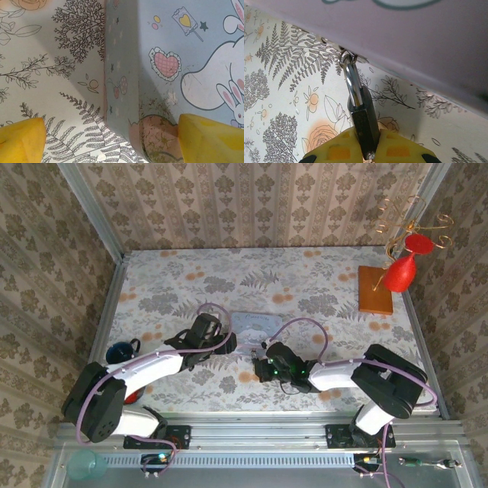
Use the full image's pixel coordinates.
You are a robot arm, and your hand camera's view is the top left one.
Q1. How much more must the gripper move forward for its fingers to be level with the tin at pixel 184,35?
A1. 1.2 in

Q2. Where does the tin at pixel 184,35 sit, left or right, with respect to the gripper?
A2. Right

